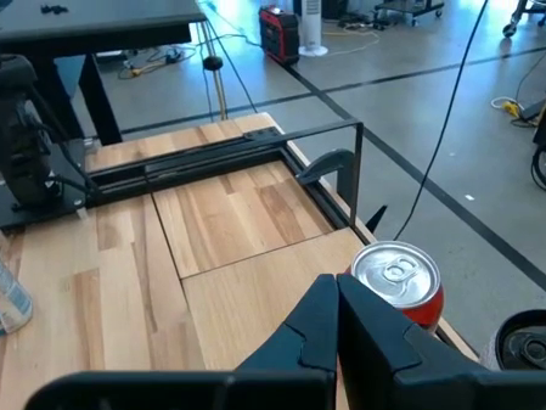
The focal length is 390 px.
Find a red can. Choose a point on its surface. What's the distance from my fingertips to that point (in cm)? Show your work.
Where the fingertips would meet: at (339, 288), depth ≈ 10.9 cm
Red can: at (393, 267), depth ≈ 24.8 cm
Forward = object depth - fingertip depth = 24.8 - 10.9 = 13.9 cm
Right of the fingertips ≈ 4.7 cm
Down from the fingertips ≈ 1.1 cm
Straight-line distance = √(forward² + right² + down²) = √(13.9² + 4.7² + 1.1²) = 14.7 cm
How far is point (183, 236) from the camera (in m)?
0.524
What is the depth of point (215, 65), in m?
1.236
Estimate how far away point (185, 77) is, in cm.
333.7
